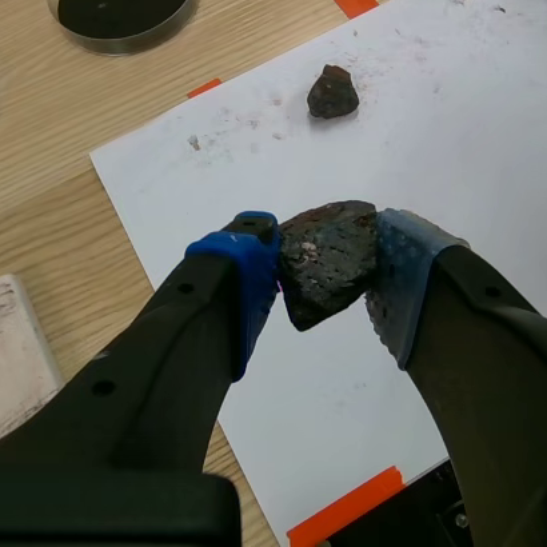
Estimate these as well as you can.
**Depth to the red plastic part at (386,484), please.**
Its depth is about 8.1 inches.

